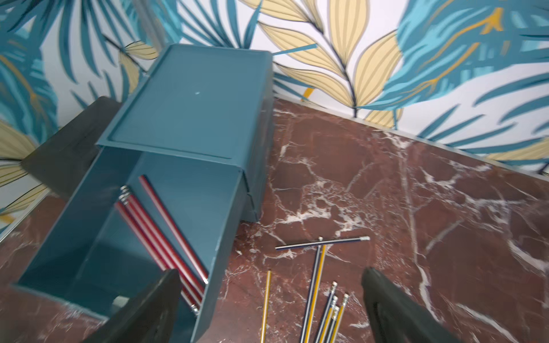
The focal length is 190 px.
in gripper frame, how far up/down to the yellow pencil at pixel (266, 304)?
Move 10.3 inches down.

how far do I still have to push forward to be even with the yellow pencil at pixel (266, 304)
That'd be 5.6 inches.

